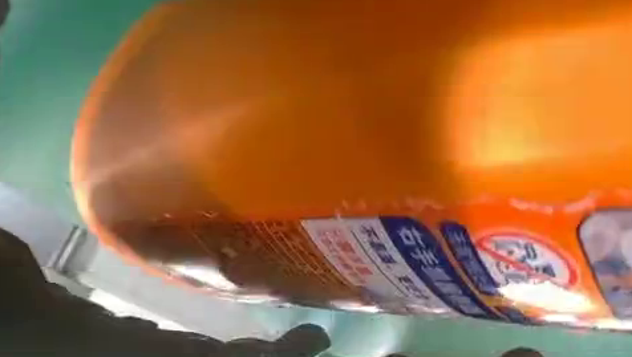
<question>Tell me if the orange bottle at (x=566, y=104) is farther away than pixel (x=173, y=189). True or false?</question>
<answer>false</answer>
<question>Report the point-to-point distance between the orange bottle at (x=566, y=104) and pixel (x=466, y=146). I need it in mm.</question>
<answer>13</answer>
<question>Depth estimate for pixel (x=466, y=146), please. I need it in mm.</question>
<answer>69</answer>
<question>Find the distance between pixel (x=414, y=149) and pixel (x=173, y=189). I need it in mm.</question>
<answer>51</answer>
